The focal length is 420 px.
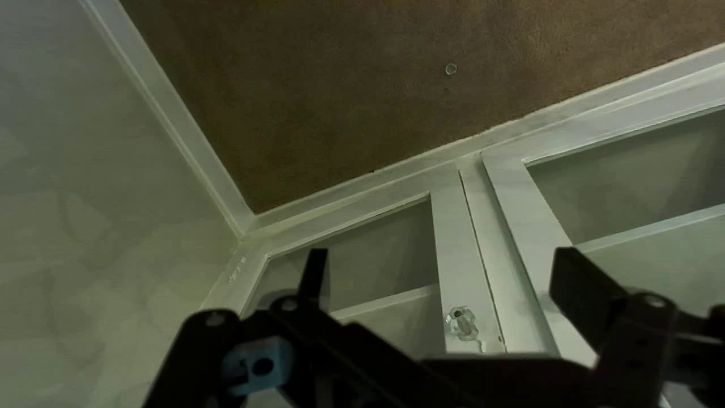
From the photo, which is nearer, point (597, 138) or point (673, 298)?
point (673, 298)

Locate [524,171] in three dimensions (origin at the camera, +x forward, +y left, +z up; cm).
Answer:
(66.1, -25.3, 5.6)

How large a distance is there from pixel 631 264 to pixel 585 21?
1.530 ft

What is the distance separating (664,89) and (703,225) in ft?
1.075

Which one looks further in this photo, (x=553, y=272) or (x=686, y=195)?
(x=686, y=195)

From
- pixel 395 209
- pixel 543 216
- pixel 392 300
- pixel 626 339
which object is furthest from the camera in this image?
pixel 395 209

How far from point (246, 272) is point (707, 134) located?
879mm

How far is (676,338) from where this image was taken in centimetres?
9.9

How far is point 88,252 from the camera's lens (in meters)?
0.598

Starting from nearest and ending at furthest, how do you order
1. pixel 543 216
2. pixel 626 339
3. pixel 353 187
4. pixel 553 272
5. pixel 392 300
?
pixel 626 339
pixel 553 272
pixel 543 216
pixel 392 300
pixel 353 187

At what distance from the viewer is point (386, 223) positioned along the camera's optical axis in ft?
2.715

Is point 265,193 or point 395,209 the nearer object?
point 395,209

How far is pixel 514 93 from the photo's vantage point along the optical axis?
0.824m

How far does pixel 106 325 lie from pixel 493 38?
798 mm

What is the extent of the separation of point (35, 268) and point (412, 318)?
0.500m

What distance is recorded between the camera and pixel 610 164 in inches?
30.50

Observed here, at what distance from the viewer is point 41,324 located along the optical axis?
50.9 centimetres

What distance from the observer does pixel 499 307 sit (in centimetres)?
47.2

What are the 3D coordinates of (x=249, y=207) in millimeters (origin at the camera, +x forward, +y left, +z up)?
(1008, 282, 0)

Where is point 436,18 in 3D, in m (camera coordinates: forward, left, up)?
(0.774, -0.132, 0.351)

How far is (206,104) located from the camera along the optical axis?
0.893m

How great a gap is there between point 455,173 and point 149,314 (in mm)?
571

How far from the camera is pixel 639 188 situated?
0.794m
